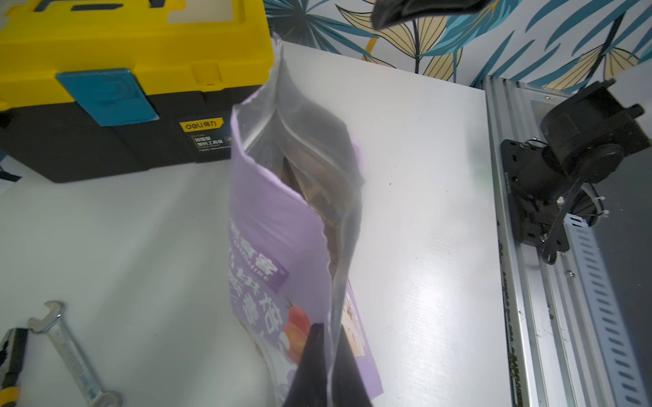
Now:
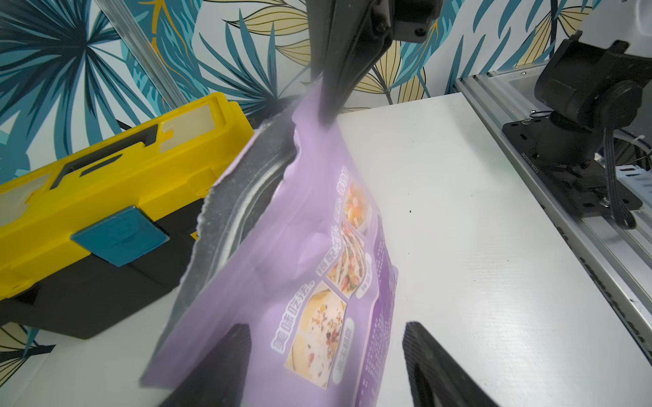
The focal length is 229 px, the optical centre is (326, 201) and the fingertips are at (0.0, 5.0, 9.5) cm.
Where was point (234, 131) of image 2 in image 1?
[253, 33]
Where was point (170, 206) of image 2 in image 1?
[167, 86]
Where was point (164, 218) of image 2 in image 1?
[157, 96]
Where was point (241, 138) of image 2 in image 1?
[257, 44]
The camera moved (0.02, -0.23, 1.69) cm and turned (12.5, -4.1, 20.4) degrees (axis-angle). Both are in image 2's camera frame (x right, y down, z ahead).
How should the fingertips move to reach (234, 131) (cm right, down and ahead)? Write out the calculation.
Same point in image 1: (253, 33)
Lens distortion: small
With the camera's turn undone = (253, 33) rotated by (-12.5, 4.1, -20.4) degrees = (239, 129)
Shift in x = 239 − 234 = 5 px, too small to triangulate
Estimated depth ≈ 26.2 cm
Right of the camera ≈ -10.5 cm
Down from the camera ≈ -7.6 cm
From the fingertips = (right, down, depth) − fingertips = (-10.5, -7.6, 26.2) − (0.0, 5.0, 9.5) = (-10.5, -12.6, 16.7) cm
Between the fingers? no
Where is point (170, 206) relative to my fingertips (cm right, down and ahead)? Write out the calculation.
Same point in image 1: (167, 86)
Lens distortion: small
With the camera's turn undone = (167, 86) rotated by (-12.5, 4.1, -20.4) degrees = (179, 198)
Shift in x = 179 − 170 = 9 px, too small to triangulate
Estimated depth ≈ 25.9 cm
Right of the camera ≈ -17.6 cm
Down from the camera ≈ 0.4 cm
From the fingertips = (right, down, depth) − fingertips = (-17.6, 0.4, 25.9) − (0.0, 5.0, 9.5) = (-17.6, -4.6, 16.4) cm
Between the fingers? no
